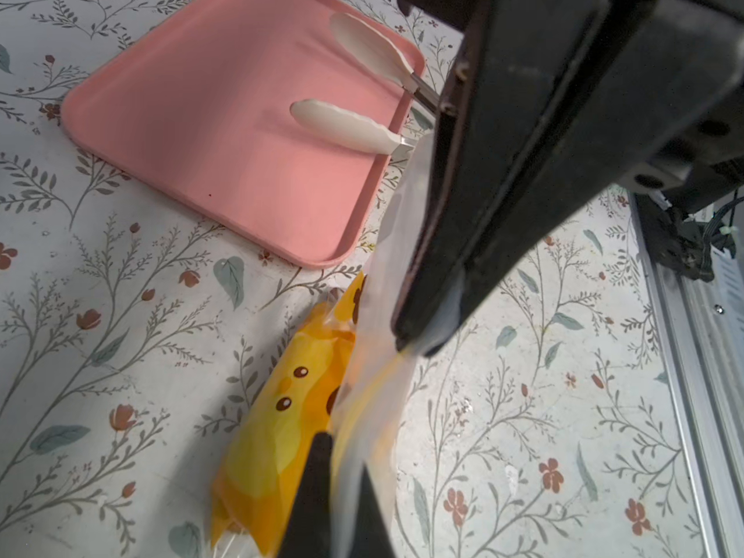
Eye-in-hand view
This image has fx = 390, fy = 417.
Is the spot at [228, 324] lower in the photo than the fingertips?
no
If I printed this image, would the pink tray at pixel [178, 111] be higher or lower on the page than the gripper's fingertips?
higher
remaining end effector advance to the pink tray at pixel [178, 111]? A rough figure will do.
10 inches
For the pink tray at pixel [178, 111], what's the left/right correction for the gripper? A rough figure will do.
left: 5 inches
